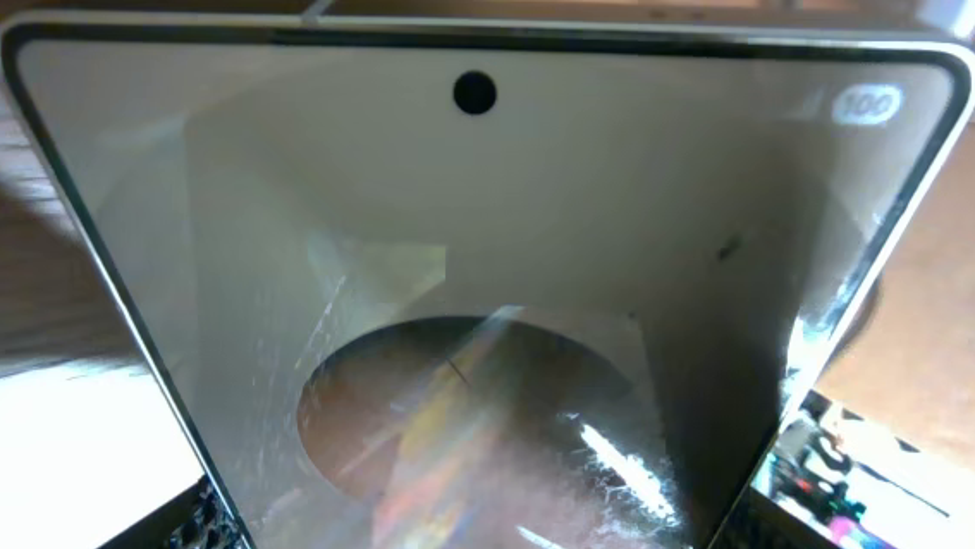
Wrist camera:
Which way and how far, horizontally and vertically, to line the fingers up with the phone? 0 inches right and 2 inches up.
